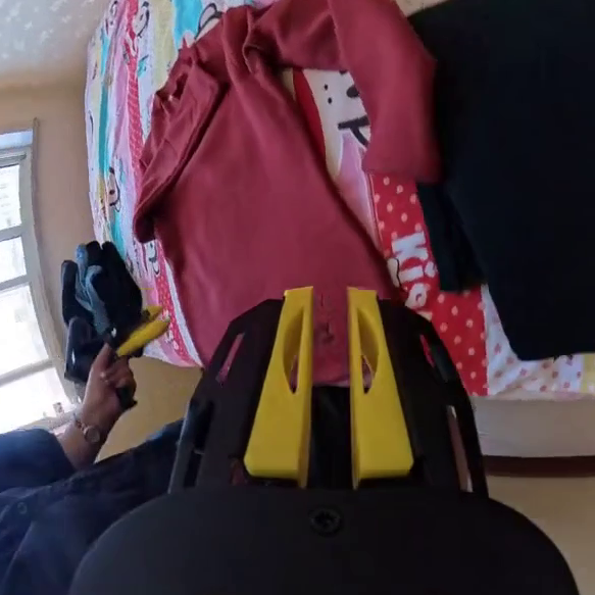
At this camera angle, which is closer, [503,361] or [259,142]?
[503,361]

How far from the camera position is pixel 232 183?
0.368 metres

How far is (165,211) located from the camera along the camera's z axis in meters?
0.475

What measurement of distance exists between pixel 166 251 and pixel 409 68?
1.536ft

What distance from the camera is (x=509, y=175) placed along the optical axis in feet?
0.445

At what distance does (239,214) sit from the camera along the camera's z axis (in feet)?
1.220

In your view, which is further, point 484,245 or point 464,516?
point 484,245

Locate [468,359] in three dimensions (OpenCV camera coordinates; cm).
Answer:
(15.0, 5.5, 21.8)

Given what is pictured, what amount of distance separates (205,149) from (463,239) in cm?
36.5

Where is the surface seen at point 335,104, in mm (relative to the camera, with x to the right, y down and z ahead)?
(34, -195, 248)

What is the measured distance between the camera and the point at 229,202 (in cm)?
38.1

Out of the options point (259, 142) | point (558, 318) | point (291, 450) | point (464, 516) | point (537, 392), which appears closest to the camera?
point (464, 516)

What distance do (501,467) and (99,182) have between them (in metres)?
1.600

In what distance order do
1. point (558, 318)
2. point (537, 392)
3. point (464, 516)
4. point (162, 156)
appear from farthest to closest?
point (162, 156), point (537, 392), point (558, 318), point (464, 516)

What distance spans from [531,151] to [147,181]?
0.552 meters

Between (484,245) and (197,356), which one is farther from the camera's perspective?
(197,356)

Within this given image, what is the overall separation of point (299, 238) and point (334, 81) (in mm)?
173

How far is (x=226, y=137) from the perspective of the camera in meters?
0.353

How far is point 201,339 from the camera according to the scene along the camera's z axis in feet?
1.634

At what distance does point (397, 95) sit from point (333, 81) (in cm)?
12.6

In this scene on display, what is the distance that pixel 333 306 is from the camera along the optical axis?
0.946ft

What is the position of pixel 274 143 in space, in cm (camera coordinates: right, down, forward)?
(-3.0, -17.6, 29.9)

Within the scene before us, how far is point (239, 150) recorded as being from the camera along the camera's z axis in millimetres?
345
